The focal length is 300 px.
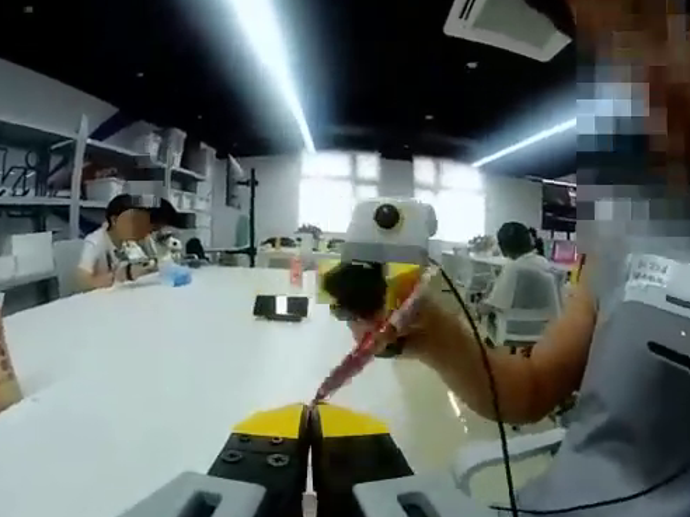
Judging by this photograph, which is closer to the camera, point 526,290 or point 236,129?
point 526,290

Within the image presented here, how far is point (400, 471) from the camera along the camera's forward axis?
0.060 meters

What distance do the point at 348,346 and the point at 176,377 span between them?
40.3cm

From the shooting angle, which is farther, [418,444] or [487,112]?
[487,112]

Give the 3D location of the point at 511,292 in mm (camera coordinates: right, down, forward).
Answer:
(994, 190, 1563)

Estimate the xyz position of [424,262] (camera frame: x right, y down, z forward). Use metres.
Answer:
(0.070, 0.003, 0.257)

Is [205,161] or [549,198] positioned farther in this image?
[205,161]

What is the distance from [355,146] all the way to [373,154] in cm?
35.6

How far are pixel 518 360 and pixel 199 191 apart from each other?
4897 mm

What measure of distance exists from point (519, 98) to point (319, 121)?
2858mm

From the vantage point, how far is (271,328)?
790mm

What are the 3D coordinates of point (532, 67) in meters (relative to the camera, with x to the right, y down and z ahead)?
(1.896, -1.882, 2.037)

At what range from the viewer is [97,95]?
2081 millimetres

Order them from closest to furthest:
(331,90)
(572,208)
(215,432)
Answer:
(215,432)
(572,208)
(331,90)

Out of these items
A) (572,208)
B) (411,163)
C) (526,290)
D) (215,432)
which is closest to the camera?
(215,432)

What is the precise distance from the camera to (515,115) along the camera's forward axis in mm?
3222

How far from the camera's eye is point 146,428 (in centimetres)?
29.6

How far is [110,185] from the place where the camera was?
2074 mm

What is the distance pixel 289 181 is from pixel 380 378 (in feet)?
16.165

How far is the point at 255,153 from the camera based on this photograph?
16.532 ft

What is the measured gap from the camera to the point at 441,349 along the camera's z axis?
301 millimetres

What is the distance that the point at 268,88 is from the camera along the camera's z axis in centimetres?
310.5

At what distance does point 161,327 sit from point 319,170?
4719mm
